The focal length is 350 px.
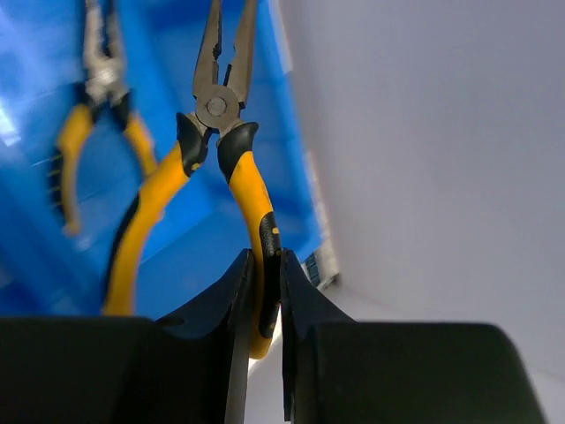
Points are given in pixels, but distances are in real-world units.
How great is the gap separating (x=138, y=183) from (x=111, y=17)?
110mm

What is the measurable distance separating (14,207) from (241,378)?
0.188m

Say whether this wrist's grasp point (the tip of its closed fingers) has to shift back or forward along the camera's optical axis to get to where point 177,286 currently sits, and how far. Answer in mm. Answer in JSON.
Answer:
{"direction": "forward", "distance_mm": 95}

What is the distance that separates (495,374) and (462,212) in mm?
353

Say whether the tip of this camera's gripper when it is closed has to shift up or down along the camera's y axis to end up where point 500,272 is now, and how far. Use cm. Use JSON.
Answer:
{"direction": "down", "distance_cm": 4.1}

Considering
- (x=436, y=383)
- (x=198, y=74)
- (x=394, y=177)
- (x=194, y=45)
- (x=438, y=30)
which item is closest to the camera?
(x=436, y=383)

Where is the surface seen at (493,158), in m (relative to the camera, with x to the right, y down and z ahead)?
(0.183, -0.051, 0.297)

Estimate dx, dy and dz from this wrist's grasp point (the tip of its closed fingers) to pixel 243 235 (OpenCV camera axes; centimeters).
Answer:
(-2.5, -0.2, 12.5)

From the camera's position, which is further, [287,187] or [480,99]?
[480,99]

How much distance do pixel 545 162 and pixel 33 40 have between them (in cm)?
36.6

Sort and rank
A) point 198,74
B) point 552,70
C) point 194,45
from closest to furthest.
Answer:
point 198,74
point 194,45
point 552,70

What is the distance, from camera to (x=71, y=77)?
8.36 inches

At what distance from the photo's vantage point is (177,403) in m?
0.044

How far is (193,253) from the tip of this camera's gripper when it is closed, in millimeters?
140

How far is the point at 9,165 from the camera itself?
195 millimetres

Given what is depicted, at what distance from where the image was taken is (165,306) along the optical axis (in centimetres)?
23.0

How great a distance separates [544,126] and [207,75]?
26.2 centimetres

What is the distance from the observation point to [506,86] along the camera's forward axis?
0.858 ft

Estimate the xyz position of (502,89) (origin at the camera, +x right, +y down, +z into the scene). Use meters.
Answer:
(0.170, -0.098, 0.264)

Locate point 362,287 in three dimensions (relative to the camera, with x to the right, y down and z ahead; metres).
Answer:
(0.118, 0.104, 0.512)

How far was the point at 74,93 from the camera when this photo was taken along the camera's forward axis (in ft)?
0.707

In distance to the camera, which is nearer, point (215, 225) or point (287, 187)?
point (287, 187)

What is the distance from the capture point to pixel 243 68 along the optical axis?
142mm

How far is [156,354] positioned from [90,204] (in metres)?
0.235

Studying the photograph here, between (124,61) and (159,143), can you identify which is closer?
(124,61)

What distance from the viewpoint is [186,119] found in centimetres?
13.3

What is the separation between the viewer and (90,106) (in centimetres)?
21.5
